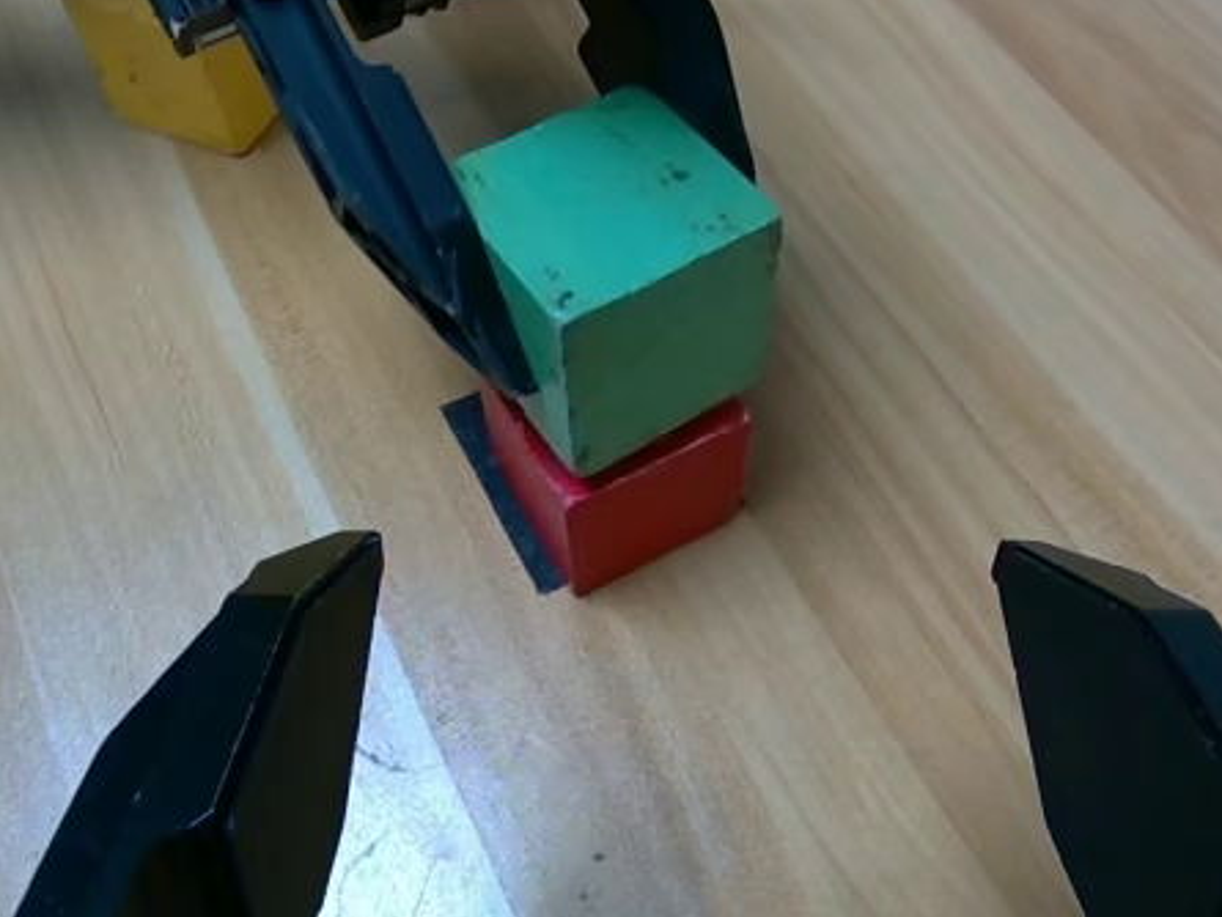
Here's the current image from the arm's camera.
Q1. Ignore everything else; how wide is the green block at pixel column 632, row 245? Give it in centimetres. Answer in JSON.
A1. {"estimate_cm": 4.4}

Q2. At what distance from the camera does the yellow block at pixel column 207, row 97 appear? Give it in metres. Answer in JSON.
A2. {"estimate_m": 0.271}

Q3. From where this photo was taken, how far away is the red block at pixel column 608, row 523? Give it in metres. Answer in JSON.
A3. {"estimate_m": 0.207}

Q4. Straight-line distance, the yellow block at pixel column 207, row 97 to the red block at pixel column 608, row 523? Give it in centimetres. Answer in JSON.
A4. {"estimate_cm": 16.0}

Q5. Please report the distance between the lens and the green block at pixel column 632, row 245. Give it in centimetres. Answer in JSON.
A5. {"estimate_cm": 16.6}

